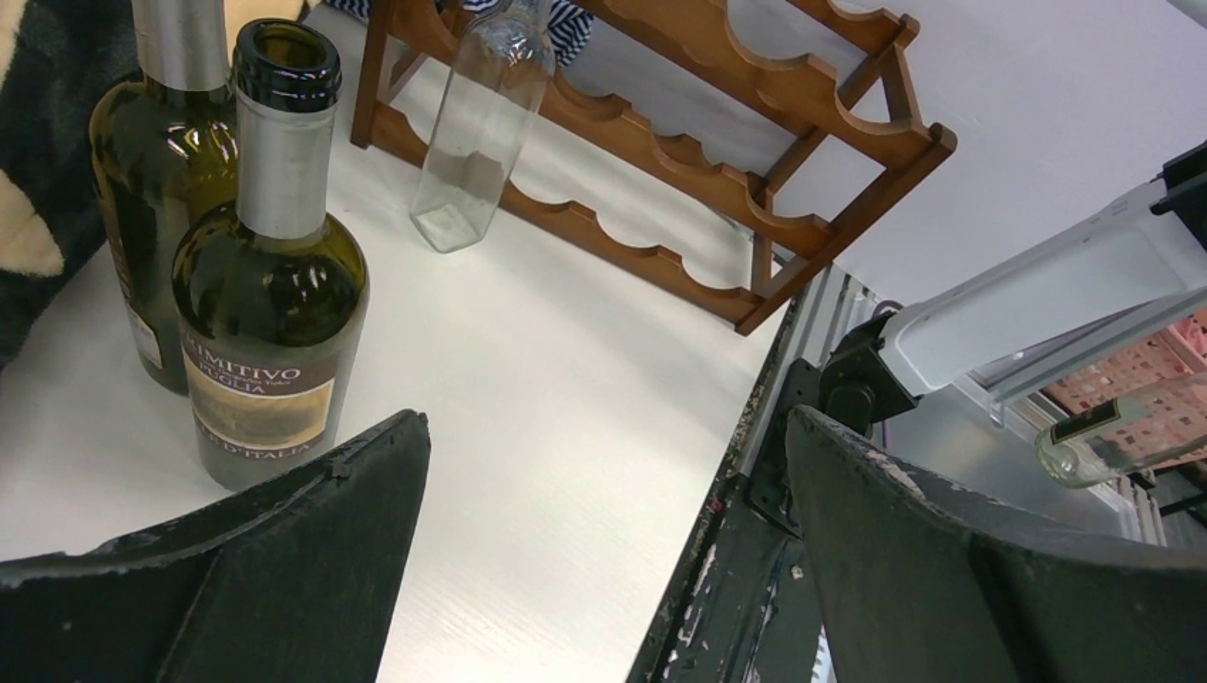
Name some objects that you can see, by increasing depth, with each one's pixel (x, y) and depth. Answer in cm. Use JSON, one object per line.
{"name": "green wine bottle", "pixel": [271, 292], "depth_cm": 23.0}
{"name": "green wine bottle", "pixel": [162, 141], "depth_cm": 24.2}
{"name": "dark plush blanket", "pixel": [59, 57], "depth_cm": 26.6}
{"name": "clear glass bottle", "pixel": [500, 73], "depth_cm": 41.1}
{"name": "wooden wine rack", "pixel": [874, 110], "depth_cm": 64.2}
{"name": "pink basket", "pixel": [1174, 352], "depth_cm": 71.1}
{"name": "clear glass bottle", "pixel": [1145, 427], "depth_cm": 72.1}

